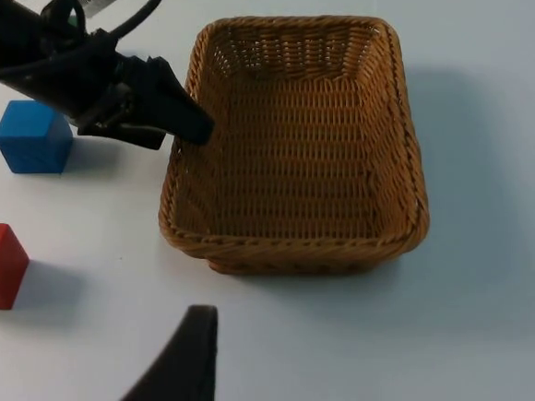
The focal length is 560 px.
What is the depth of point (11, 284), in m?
0.443
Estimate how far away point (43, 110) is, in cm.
52.9
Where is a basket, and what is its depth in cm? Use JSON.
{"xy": [296, 142], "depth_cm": 54.5}
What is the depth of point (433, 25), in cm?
66.7
